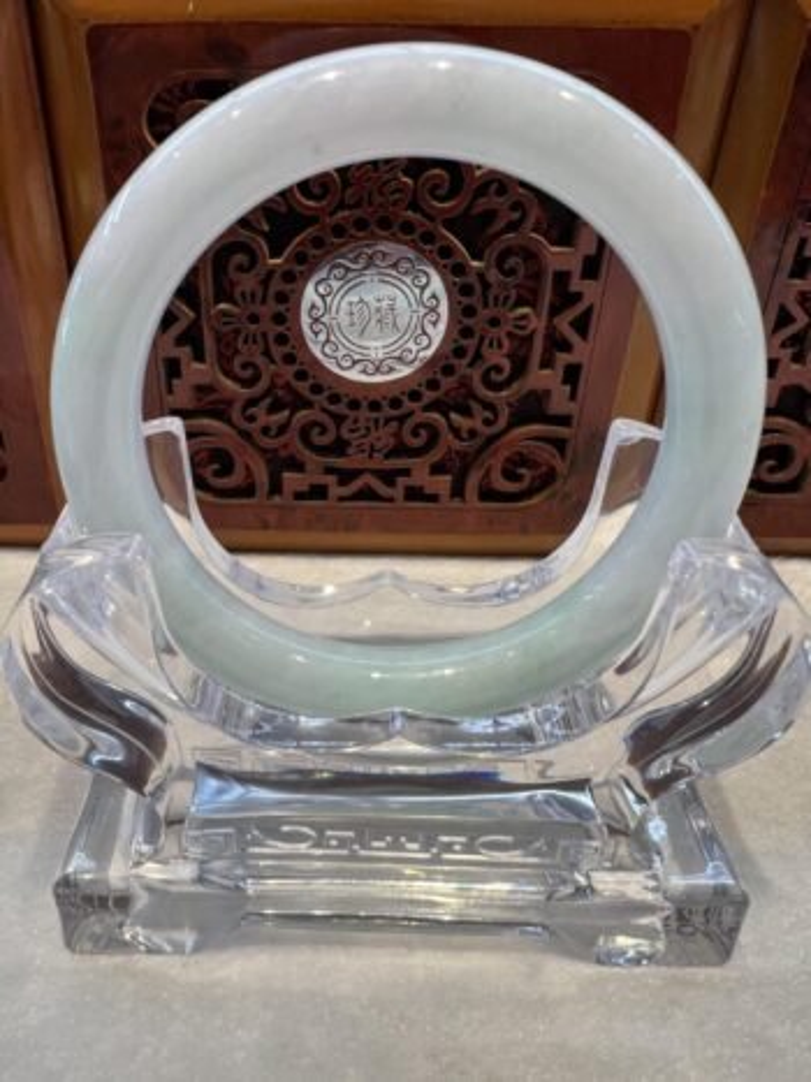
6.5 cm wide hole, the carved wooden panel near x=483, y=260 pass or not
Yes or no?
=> No.
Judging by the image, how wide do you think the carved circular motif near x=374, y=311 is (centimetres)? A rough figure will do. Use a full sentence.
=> The estimated width of the carved circular motif near x=374, y=311 is 2 cm.
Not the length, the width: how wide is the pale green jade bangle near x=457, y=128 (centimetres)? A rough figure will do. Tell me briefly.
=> The pale green jade bangle near x=457, y=128 measures 8 cm across.
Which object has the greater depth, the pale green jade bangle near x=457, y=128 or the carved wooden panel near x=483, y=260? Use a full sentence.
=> From the camera's viewpoint, the farther of the pale green jade bangle near x=457, y=128 and the carved wooden panel near x=483, y=260 is the carved wooden panel.
